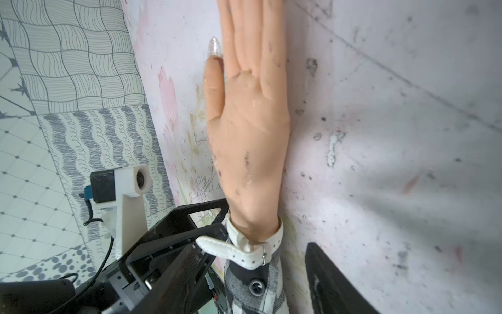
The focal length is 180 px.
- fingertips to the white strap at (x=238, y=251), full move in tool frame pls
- 0.9 centimetres left; 3.8 centimetres down; 2.9 centimetres forward.
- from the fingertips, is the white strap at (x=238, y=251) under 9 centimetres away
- Yep.
